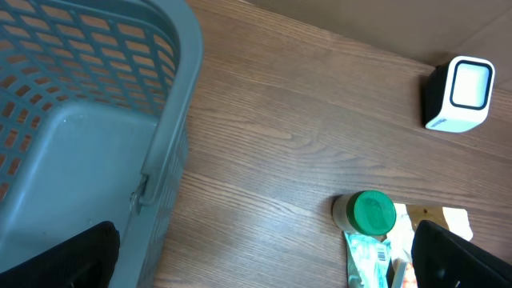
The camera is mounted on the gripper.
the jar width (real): 6 cm
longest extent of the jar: 10 cm
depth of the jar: 38 cm
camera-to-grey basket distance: 29 cm
